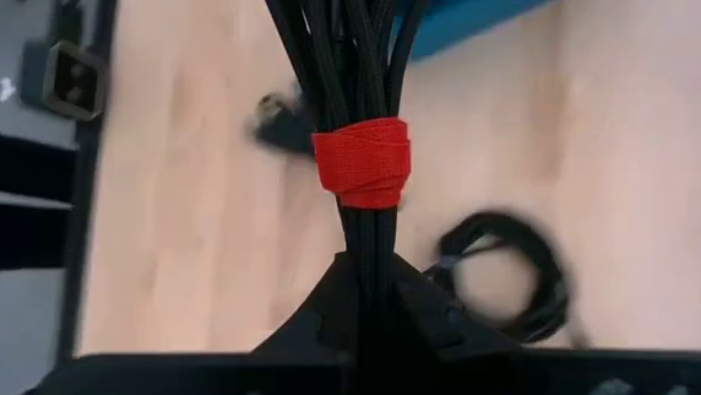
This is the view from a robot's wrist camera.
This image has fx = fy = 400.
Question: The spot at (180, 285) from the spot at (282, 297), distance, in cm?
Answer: 7.7 cm

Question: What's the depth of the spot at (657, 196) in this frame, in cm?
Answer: 26.1 cm

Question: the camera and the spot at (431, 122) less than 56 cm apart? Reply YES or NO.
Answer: YES

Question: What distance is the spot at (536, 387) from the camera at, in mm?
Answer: 39 mm

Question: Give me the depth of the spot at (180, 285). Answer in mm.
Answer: 285 mm

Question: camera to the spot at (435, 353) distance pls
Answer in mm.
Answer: 62 mm

